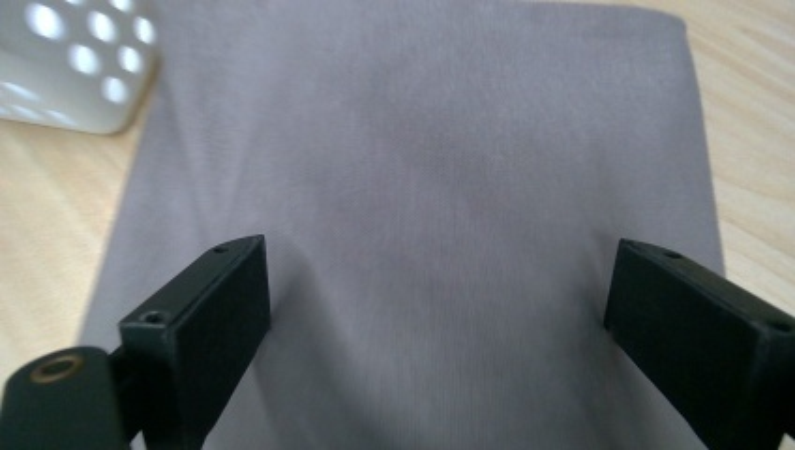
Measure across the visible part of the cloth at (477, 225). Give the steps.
True size ≈ 21.2 cm
Opposite edges: (115, 225), (717, 225)
Size in pixels = 717 - 115 = 602 px
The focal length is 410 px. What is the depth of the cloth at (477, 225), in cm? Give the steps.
Distance = focal length * true size / size in pixels = 410 * 21.2 / 602 = 14.4 cm
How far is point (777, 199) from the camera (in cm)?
14.1
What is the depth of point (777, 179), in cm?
14.4
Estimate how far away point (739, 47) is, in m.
0.162
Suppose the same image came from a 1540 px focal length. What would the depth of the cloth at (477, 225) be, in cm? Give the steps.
Distance = focal length * true size / size in pixels = 1540 * 21.2 / 602 = 54.2 cm
